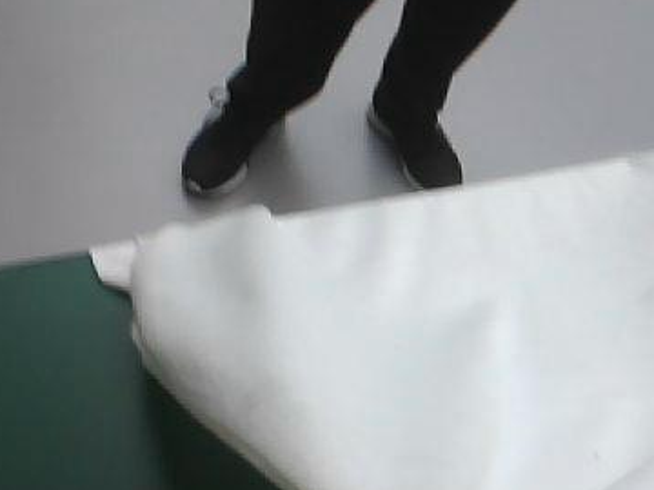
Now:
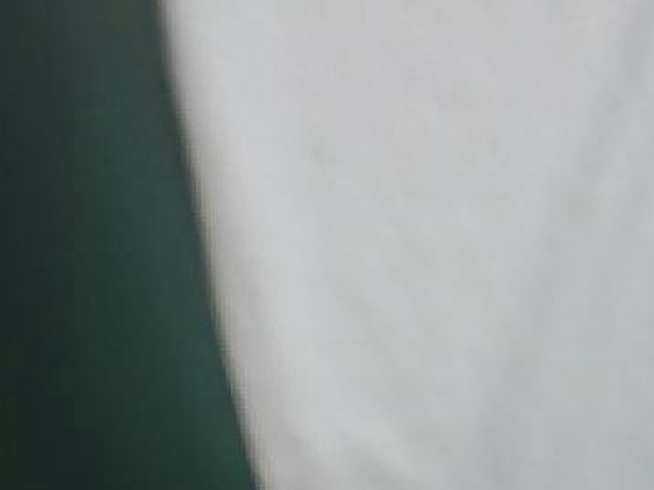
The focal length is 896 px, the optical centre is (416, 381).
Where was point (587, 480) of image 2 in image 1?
out of view
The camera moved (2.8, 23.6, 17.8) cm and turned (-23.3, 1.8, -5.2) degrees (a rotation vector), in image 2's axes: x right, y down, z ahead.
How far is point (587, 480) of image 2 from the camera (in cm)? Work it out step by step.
Same point in image 1: out of view, so can't triangulate
Depth ≈ 28.5 cm
